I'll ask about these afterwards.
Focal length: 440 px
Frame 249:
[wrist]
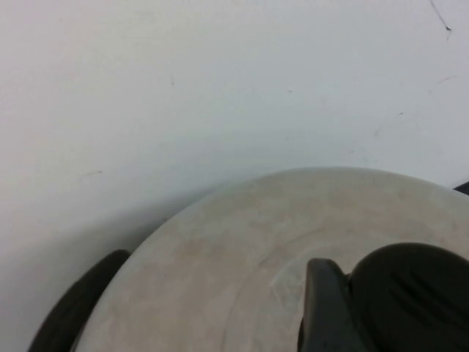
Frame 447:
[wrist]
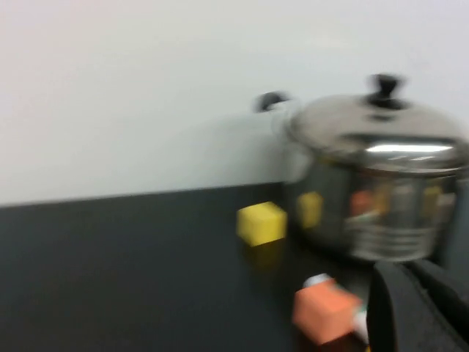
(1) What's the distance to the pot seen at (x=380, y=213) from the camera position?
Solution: Roughly 490 mm from the viewpoint.
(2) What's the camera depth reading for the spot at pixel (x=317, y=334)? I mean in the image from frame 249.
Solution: 77 mm, roughly.
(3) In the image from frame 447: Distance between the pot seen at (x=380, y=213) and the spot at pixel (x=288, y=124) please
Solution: The distance is about 160 mm.
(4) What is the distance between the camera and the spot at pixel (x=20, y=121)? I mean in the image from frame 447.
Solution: Around 594 mm.
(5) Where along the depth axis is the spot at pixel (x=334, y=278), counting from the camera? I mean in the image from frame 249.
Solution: 98 mm.
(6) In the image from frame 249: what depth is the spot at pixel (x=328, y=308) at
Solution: The depth is 86 mm.
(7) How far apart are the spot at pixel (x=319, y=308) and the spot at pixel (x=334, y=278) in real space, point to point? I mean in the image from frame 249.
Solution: Just about 14 mm.
